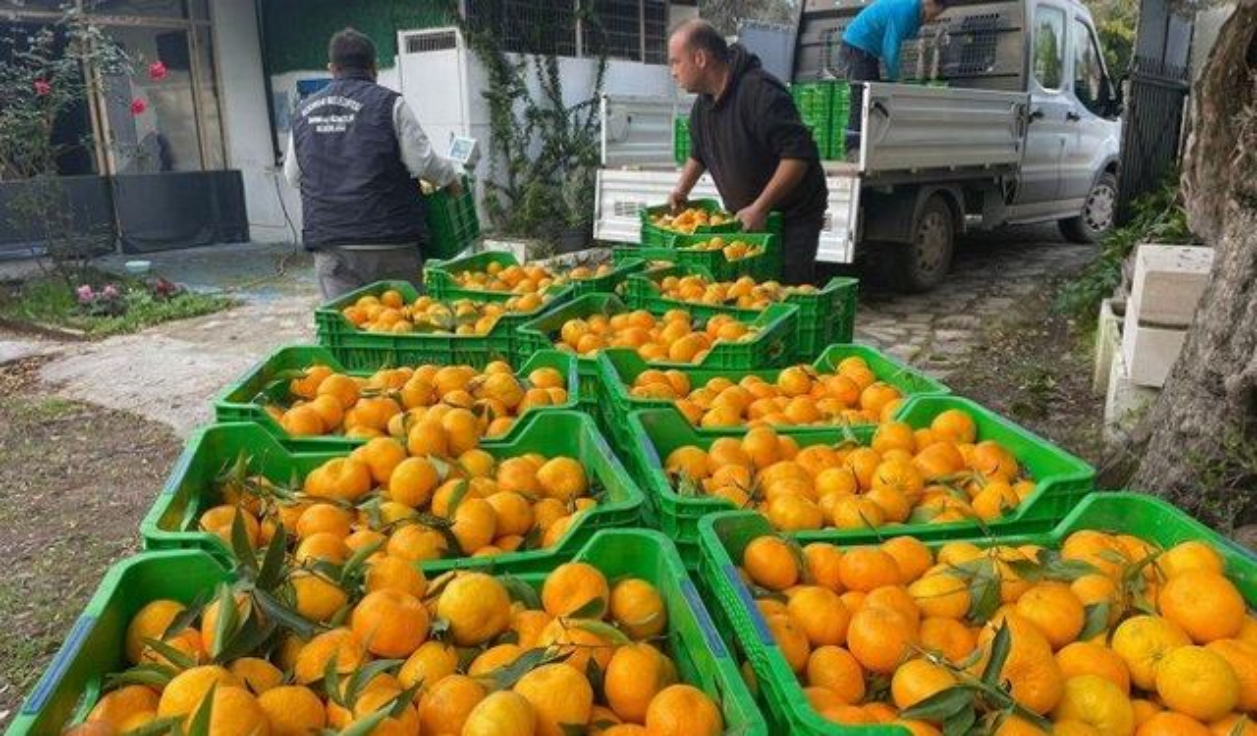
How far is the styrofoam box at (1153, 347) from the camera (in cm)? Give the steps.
Edge pixels: (1155, 326), (1139, 386)
Real span ≈ 28.6 cm
Span in the image = √((1155 - 1139)² + (386 - 326)²) = 62 px
Focal length ≈ 950 px
Distance from the camera = focal length · real span / span in the image = 950 · 28.6 / 62 = 438.2 cm
